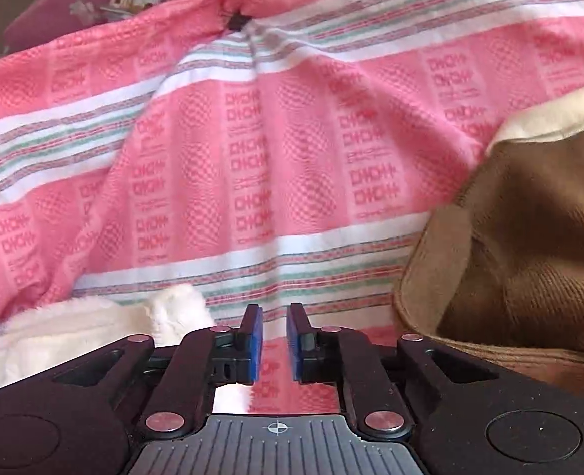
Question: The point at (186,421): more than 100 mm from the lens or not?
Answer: No

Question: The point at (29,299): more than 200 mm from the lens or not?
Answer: Yes

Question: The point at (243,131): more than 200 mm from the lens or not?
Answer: Yes

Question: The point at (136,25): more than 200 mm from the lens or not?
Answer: Yes

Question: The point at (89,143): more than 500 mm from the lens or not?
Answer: No

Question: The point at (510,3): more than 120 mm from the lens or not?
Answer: Yes

